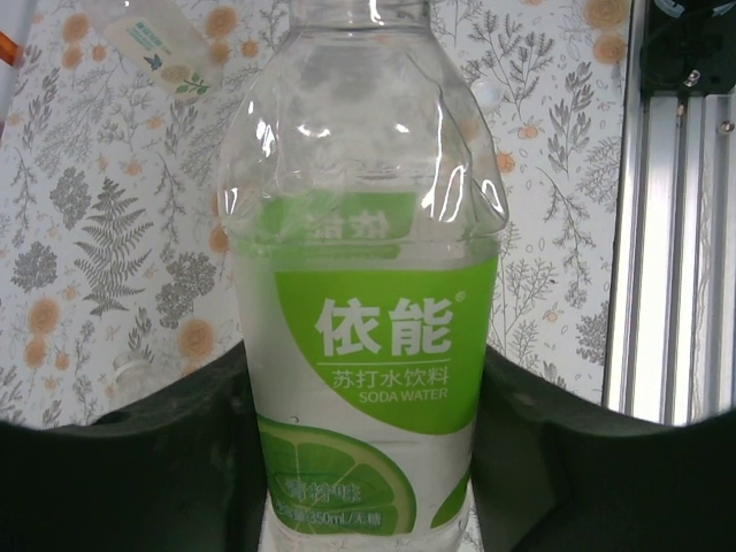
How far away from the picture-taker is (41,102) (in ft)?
1.810

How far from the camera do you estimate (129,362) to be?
424 mm

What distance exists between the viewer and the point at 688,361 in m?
0.360

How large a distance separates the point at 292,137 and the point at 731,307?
1.372 ft

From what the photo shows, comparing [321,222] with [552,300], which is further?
[552,300]

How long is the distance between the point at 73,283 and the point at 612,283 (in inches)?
21.65

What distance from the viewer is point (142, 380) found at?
46.0cm

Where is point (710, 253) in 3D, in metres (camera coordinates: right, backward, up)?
(0.287, -0.369, 0.019)

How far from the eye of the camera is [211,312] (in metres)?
0.457

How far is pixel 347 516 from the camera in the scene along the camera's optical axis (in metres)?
0.105

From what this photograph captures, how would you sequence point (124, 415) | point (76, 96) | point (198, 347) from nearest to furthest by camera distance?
point (124, 415) → point (198, 347) → point (76, 96)

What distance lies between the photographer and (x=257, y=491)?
104 mm

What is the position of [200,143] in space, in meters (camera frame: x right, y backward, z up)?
(-0.179, -0.492, 0.147)

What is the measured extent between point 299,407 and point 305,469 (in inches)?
0.67

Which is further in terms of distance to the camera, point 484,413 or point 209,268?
point 209,268

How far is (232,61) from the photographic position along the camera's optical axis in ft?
1.640

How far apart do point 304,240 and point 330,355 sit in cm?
2.3
